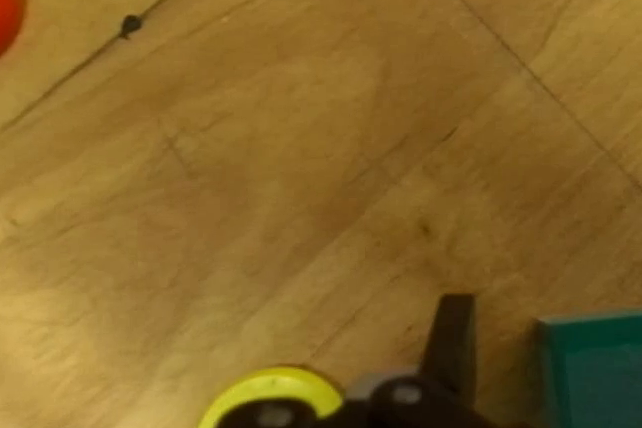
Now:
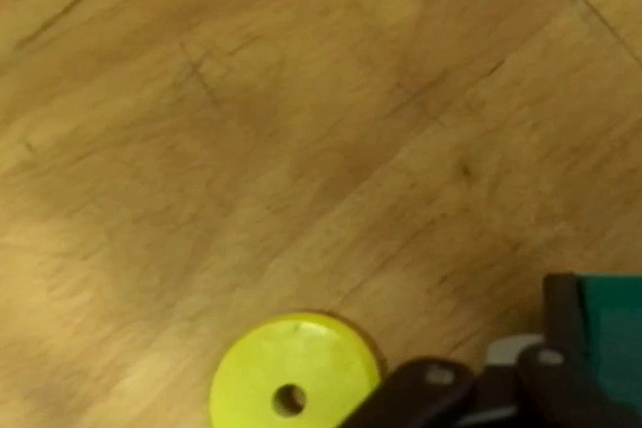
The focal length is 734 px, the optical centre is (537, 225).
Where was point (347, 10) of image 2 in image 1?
[311, 86]
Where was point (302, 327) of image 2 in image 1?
[278, 381]
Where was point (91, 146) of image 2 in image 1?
[74, 220]
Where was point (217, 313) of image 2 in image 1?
[198, 370]
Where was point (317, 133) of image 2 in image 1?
[287, 199]
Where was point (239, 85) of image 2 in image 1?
[213, 158]
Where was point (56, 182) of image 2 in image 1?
[41, 254]
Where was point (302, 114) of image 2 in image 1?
[272, 182]
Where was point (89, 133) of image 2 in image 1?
[72, 207]
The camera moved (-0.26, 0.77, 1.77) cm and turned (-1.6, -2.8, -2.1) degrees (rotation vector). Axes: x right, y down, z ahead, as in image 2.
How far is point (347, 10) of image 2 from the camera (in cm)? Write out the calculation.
Match in image 1: (311, 86)
Lens distortion: small
Corrected for the turn = (311, 86) rotated by (1.6, 2.8, 2.1) degrees = (354, 59)
Disparity in y = 59 - 10 = 49 px
Pixels from centre = 59 - 225 = -166 px
Depth = (focal length * move down - pixels from centre * move ahead) / disparity = (734 * 0.77 - (-166) * 1.77) / 49 = (565.18 - (-293.82)) / 49 = 859 / 49 = 17.5 cm
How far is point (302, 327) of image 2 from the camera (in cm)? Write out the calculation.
Match in image 1: (278, 381)
Lens distortion: small
Corrected for the turn = (278, 381) rotated by (1.6, 2.8, 2.1) degrees = (314, 349)
Disparity in y = 349 - 327 = 22 px
Pixels from centre = 349 - 225 = 124 px
Depth = (focal length * move down - pixels from centre * move ahead) / disparity = (734 * 0.77 - 124 * 1.77) / 22 = (565.18 - 219.48) / 22 = 345.7 / 22 = 15.7 cm
